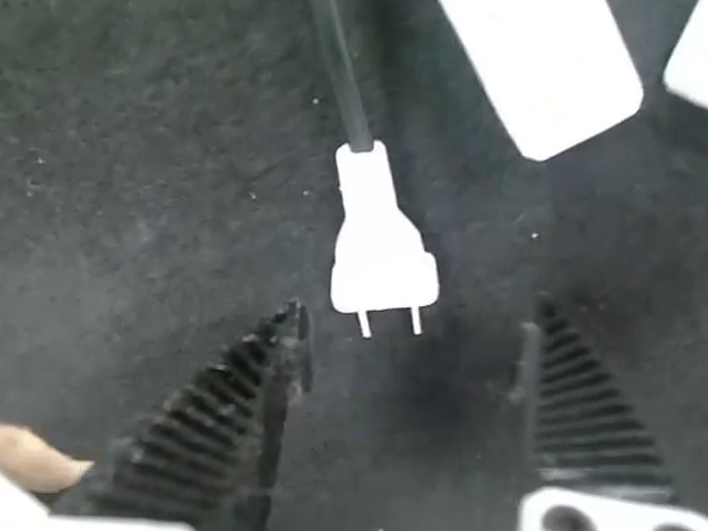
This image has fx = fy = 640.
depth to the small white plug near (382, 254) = 0.13 m
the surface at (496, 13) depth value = 0.10 m
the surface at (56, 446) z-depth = 0.18 m
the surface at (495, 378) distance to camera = 0.17 m
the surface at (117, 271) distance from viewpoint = 0.16 m
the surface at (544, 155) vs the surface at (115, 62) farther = the surface at (115, 62)
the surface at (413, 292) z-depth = 0.14 m
